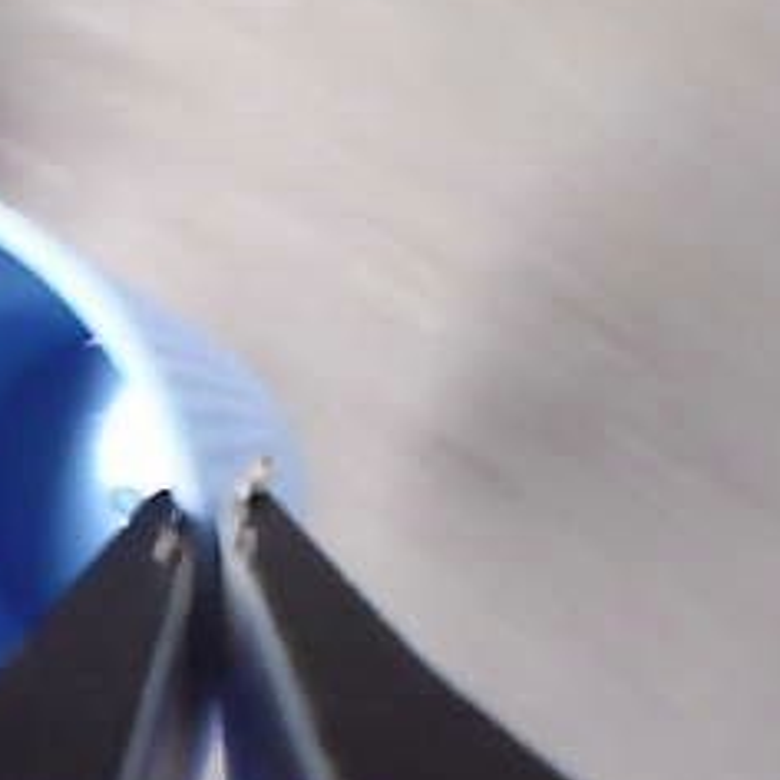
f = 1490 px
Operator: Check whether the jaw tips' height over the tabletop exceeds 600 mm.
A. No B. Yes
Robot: A
